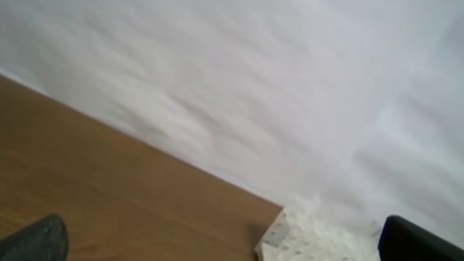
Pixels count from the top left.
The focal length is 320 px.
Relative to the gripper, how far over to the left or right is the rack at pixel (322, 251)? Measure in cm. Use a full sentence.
The arm's lateral step to align the jaws with the rack at pixel (322, 251) is 12.5 cm right.
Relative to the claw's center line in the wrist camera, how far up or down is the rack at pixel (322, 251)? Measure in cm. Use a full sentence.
In end-effector coordinates, the vertical delta from the gripper's pointing axis to the rack at pixel (322, 251) is 29.1 cm down.
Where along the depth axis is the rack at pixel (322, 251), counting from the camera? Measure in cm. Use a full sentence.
The distance from the camera to the rack at pixel (322, 251) comes out to 44.5 cm.
